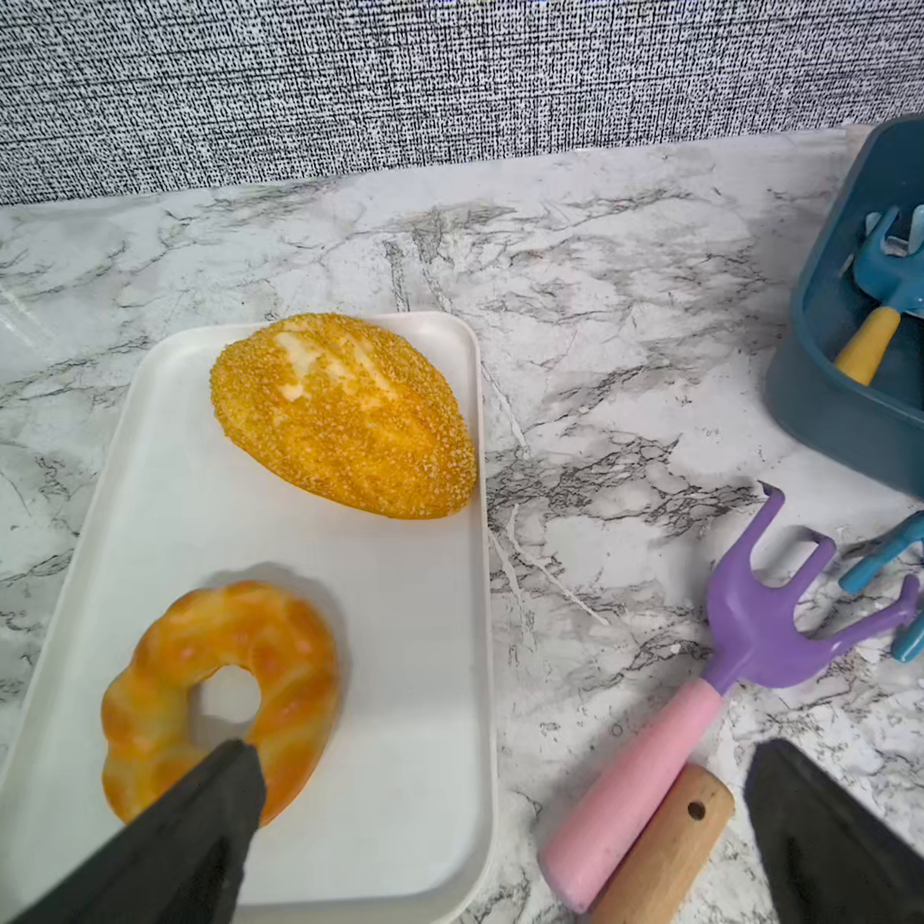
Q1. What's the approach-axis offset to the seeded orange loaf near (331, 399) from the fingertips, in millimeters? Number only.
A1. 181

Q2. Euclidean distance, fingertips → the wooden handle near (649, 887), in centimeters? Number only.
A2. 15.2

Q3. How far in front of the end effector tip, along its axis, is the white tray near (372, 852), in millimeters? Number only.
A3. 65

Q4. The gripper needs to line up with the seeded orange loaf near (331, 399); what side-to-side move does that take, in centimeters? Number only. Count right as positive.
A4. -8.0

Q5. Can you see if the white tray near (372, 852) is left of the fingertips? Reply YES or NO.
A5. YES

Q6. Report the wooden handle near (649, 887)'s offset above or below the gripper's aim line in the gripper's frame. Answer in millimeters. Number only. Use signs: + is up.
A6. -132

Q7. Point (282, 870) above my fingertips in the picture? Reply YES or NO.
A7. NO

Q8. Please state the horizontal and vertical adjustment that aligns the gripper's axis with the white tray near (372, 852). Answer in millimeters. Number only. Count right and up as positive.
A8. [-52, -146]

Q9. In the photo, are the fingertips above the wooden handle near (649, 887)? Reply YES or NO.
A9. YES

